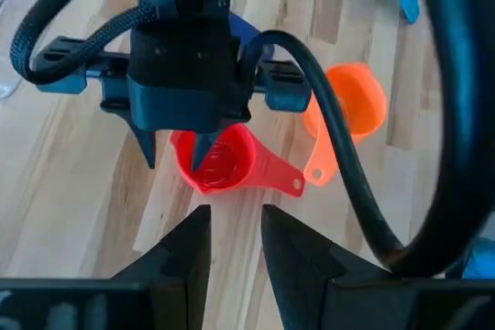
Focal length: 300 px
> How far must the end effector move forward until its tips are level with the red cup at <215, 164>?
Looks like 21.0 centimetres.
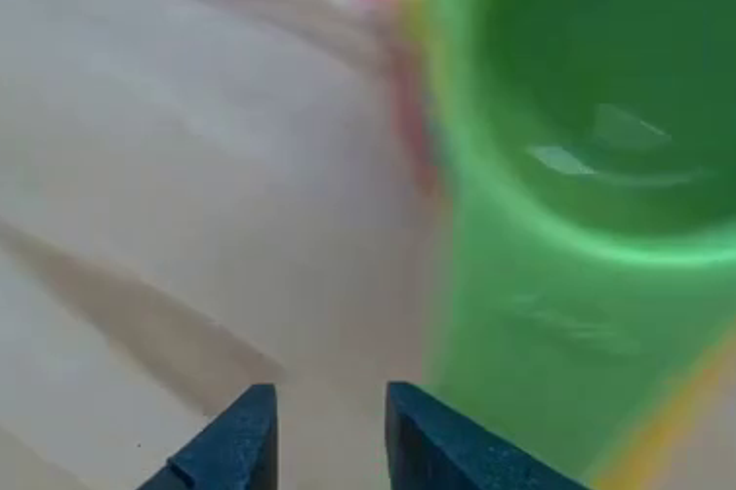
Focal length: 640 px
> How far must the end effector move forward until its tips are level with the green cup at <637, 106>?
Looks like 5.3 centimetres.
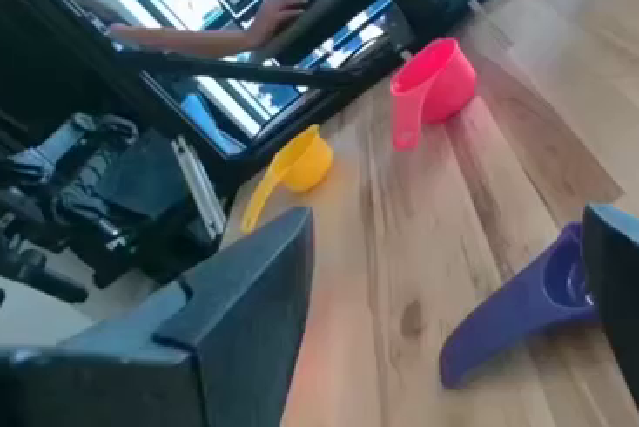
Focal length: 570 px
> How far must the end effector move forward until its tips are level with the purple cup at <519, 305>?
Looks like 14.4 centimetres.
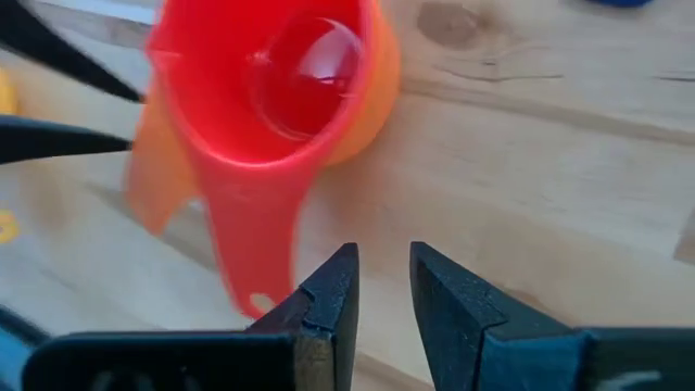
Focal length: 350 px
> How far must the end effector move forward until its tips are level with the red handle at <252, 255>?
Looks like 1.5 centimetres.
